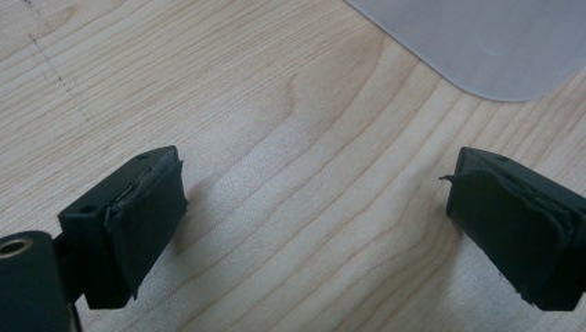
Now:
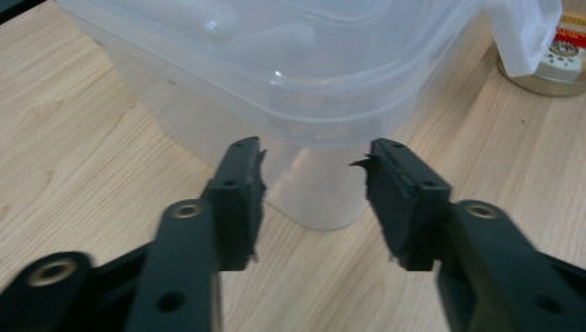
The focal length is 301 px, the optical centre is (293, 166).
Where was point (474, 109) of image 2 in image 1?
out of view
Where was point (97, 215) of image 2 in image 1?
[205, 49]
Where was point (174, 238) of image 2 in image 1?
on the gripper
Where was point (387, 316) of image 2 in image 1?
out of view
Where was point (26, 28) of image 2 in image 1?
out of view
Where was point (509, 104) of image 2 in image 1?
out of view
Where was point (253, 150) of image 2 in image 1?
on the gripper
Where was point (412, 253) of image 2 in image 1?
on the gripper
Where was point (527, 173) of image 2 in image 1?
out of view
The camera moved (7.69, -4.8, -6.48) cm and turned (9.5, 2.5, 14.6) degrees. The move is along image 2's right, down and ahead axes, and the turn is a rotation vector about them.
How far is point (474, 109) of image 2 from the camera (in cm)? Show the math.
Same point in image 1: out of view, so can't triangulate
Depth ≈ 21.3 cm
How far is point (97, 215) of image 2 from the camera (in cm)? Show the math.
Same point in image 1: (205, 49)
Lens distortion: small
With the camera's turn undone = (205, 49) rotated by (-9.5, -2.5, -14.6) degrees = (175, 128)
Disparity in y = 128 - 215 = -87 px
Pixels from centre = 128 - 166 = -38 px
Depth = (focal length · move down - pixels from centre · move ahead) / disparity = (301 · (-4.8) - (-38) · (-6.48)) / (-87) = (-1444.8 - 246.24) / (-87) = -1691.04 / (-87) = 19.4 cm
